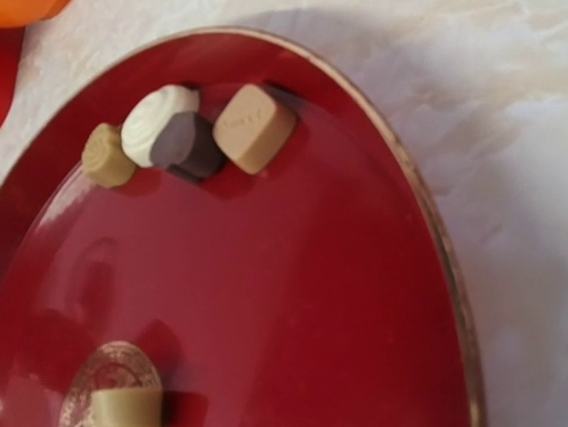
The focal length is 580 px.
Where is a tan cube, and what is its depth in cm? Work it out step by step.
Position in the image: (254, 128)
Edge pixels: (229, 158), (275, 99)
Size in pixels = √((275 − 229)² + (158 − 99)²) = 75 px
Physical size ≈ 2.5 cm
Depth = focal length × physical size / size in pixels = 580 × 2.5 / 75 = 19.3 cm
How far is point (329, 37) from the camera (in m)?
0.20
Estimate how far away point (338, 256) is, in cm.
16.4
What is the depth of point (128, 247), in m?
0.23
